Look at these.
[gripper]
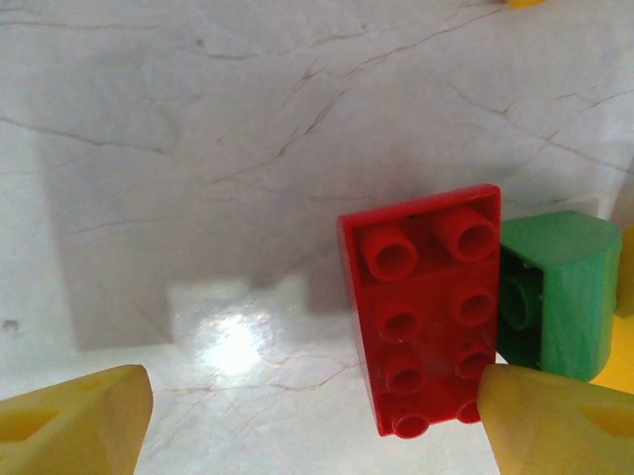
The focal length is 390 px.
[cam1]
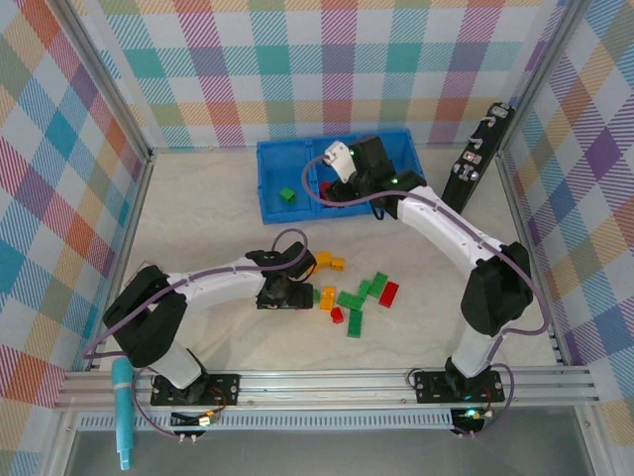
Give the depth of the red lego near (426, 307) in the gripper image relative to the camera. 0.088m
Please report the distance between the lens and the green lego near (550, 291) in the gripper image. 0.081m
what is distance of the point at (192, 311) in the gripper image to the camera 0.104m
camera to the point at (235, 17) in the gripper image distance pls 0.085m
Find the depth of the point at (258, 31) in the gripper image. 0.087m
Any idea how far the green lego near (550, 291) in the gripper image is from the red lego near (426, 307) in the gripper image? 0.025m
